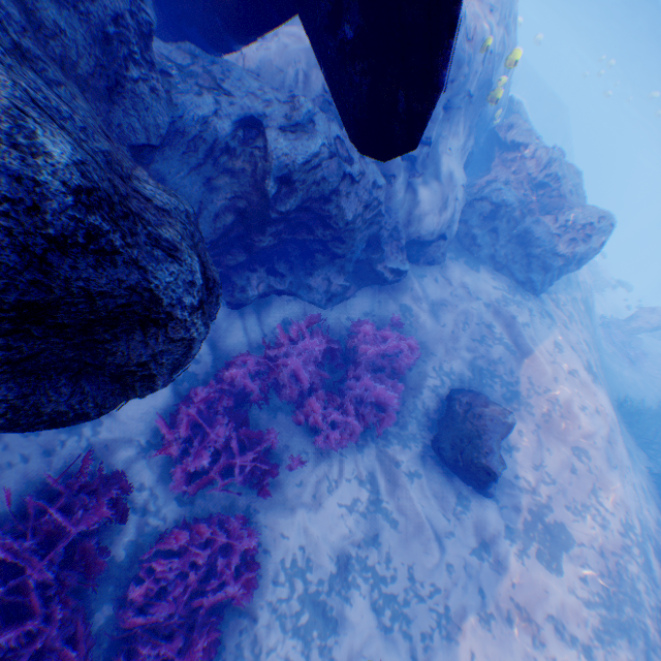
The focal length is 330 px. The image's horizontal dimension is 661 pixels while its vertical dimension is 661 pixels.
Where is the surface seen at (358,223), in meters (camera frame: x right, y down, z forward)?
(0.57, -2.13, 6.60)

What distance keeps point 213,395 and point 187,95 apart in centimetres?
450

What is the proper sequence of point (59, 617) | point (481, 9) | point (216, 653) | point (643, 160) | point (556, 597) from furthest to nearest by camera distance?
point (643, 160), point (481, 9), point (556, 597), point (216, 653), point (59, 617)

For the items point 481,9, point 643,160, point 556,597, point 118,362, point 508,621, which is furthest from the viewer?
point 643,160

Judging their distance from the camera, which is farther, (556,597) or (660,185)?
(660,185)

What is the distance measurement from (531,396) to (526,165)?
745 centimetres

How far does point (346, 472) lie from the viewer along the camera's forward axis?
657cm

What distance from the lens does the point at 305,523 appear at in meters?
5.77

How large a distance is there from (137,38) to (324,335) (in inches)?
215

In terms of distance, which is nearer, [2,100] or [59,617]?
[2,100]

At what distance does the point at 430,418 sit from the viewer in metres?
7.90

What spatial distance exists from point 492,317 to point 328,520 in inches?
274

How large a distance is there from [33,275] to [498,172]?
13.1 meters

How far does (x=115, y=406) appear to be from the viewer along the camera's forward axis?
234 centimetres

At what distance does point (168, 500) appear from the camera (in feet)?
16.3

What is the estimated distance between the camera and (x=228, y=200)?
5.14 meters

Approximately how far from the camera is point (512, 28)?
11531mm

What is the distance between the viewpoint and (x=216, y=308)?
2.95 metres

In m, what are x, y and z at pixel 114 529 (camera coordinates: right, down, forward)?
(-2.84, 2.61, 4.34)

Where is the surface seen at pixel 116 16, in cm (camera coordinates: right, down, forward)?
(-212, -312, 328)

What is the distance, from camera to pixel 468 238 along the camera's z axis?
10523 millimetres

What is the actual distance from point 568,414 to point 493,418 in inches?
146

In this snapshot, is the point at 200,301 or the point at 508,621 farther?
the point at 508,621
